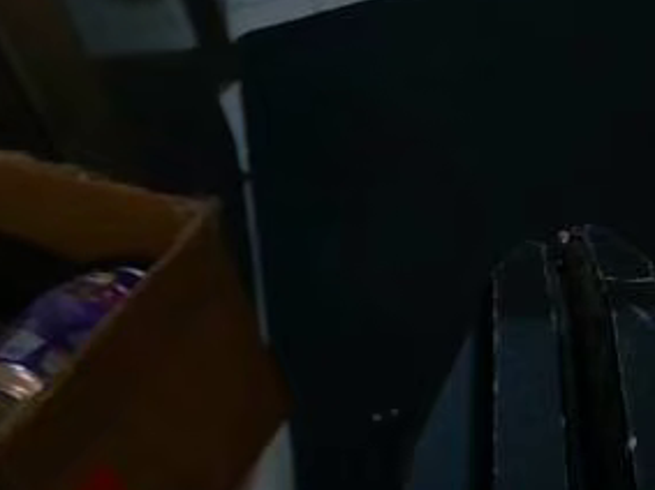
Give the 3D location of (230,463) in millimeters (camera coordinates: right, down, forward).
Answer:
(-55, 128, 597)

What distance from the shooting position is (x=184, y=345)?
1.736 ft

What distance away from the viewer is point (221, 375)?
564mm

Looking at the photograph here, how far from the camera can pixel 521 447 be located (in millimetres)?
74

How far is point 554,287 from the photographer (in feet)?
0.298

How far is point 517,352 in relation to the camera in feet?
0.267

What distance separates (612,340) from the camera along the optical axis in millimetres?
80

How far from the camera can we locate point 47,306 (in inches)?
21.14

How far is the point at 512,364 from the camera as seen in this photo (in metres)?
0.080

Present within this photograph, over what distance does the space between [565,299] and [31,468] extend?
417mm

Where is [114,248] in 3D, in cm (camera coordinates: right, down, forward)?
(-12.2, 0.1, 59.2)

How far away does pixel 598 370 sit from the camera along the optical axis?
0.079 meters

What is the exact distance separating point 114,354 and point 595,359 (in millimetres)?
430

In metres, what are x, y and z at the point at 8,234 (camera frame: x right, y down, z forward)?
(-0.202, -0.009, 0.659)

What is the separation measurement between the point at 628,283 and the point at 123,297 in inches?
16.58
